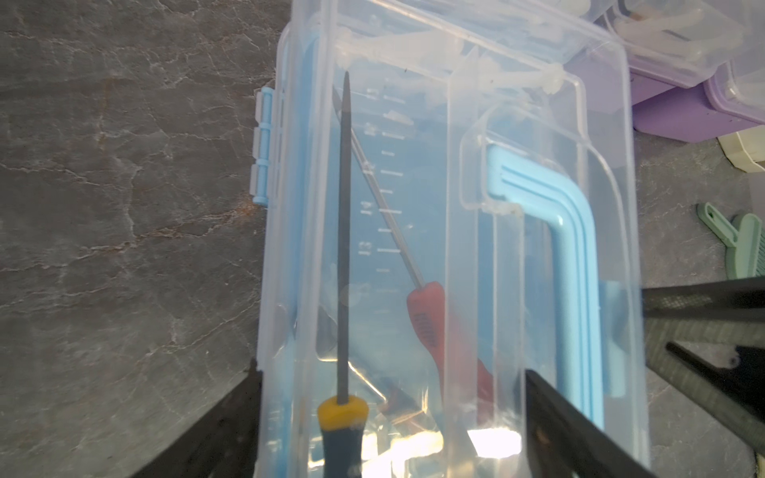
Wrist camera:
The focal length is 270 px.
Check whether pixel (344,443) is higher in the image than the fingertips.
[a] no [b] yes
[a]
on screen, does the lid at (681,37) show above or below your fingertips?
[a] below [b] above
[b]
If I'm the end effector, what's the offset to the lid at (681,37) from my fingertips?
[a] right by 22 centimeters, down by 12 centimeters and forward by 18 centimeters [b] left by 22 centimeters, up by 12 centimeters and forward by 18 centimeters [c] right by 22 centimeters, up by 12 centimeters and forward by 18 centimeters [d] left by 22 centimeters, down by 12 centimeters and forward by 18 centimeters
[c]
